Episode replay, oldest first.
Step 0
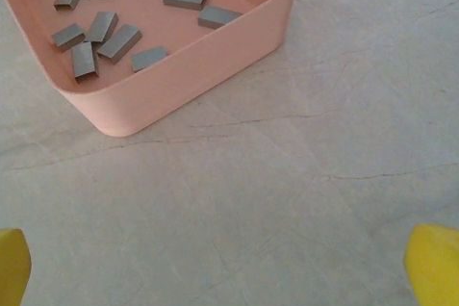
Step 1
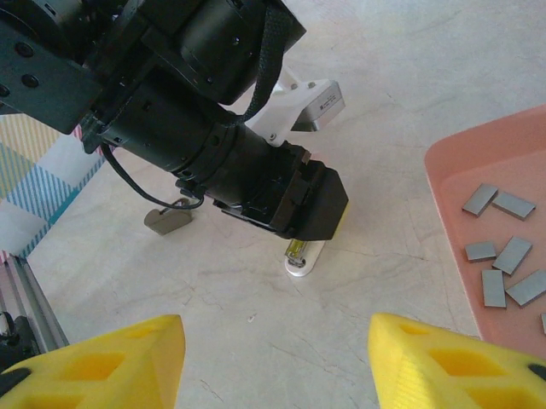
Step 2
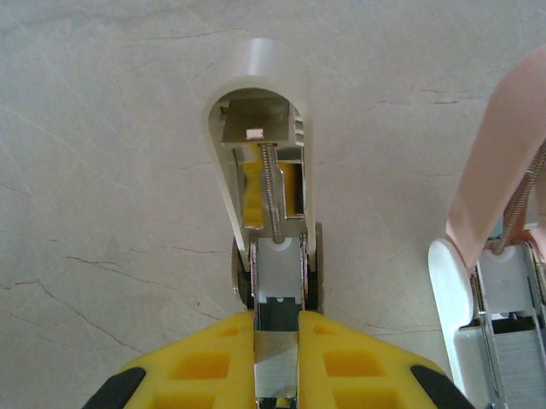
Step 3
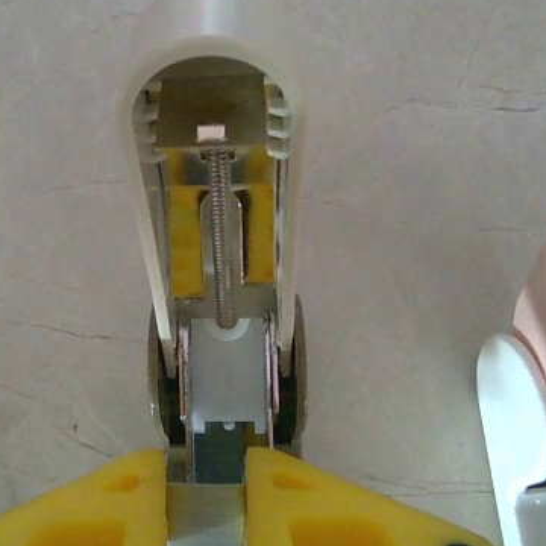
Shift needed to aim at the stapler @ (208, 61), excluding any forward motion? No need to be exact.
right: 0mm / up: 63mm
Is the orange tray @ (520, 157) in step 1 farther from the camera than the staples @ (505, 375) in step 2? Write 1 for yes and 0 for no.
1
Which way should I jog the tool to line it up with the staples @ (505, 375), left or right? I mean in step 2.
right
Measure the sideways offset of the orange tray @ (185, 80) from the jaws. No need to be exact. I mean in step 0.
left: 13mm
